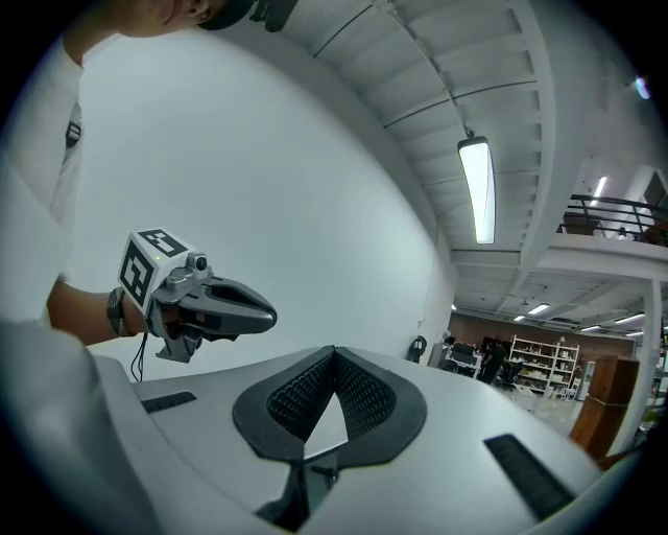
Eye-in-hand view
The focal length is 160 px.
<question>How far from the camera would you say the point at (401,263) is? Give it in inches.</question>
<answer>It's roughly 44.2 inches from the lens.</answer>
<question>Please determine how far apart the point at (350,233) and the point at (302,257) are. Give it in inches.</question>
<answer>11.3 inches or so.</answer>
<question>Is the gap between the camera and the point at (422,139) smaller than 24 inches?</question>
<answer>no</answer>
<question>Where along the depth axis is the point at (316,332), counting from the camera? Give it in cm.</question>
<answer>It's roughly 68.9 centimeters from the lens.</answer>
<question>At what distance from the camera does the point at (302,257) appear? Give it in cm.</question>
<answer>Close to 61.8 centimeters.</answer>
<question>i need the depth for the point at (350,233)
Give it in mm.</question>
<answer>I'd say 771 millimeters.</answer>
